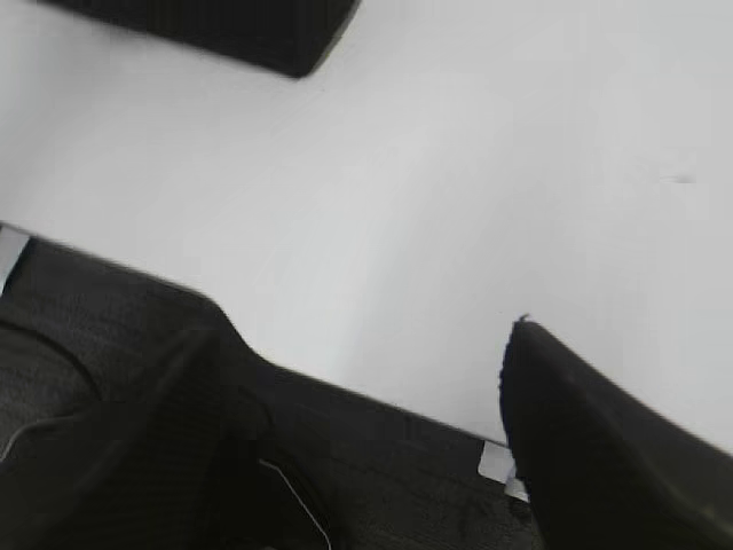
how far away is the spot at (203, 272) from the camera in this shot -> The depth of the spot at (203, 272) is 0.331 m.
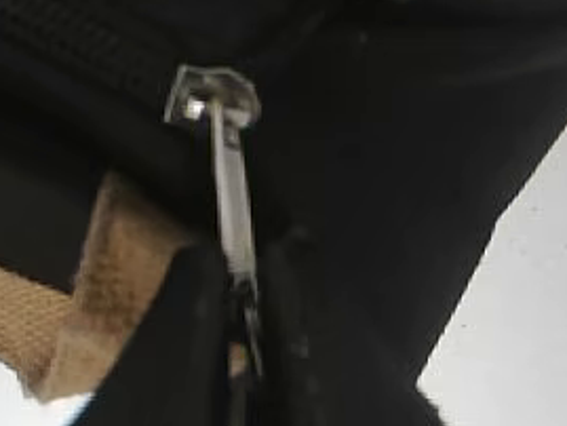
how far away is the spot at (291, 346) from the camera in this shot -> The depth of the spot at (291, 346) is 0.095 m.
